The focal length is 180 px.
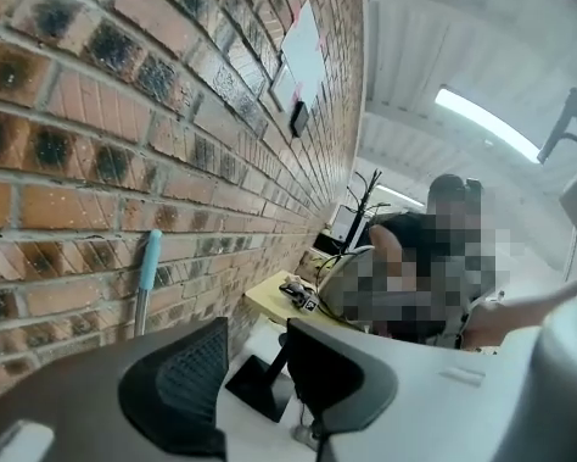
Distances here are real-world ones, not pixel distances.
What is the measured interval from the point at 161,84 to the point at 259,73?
0.22 m

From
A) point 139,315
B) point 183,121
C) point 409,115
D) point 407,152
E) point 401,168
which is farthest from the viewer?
point 401,168

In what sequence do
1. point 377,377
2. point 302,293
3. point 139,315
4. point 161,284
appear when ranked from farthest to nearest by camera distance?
point 302,293 → point 161,284 → point 139,315 → point 377,377

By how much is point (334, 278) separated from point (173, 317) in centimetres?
81.5

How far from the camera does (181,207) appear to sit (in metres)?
0.28

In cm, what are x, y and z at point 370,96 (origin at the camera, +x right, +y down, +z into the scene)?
(112.3, -171.0, 204.6)

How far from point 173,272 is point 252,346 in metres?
1.39

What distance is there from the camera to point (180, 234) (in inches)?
11.84

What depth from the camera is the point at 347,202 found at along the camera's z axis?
4.18 metres

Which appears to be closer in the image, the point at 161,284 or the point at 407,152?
the point at 161,284

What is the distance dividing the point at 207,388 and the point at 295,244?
4.272 feet

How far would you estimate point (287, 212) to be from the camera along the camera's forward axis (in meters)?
0.85

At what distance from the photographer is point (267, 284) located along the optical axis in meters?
0.97

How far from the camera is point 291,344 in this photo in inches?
3.45

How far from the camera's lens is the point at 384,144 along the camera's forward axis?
307.0cm

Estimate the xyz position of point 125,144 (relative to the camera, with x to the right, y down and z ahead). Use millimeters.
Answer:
(-185, -104, 151)

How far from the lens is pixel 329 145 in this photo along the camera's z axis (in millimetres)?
1069

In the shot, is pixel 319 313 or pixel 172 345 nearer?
pixel 172 345

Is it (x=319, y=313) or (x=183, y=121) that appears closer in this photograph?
(x=183, y=121)

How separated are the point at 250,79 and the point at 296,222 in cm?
84.5

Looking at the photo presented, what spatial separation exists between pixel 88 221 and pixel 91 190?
0.04m

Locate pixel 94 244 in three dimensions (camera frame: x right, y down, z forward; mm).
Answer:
(-240, 17, 153)

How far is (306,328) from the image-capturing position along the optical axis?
83mm
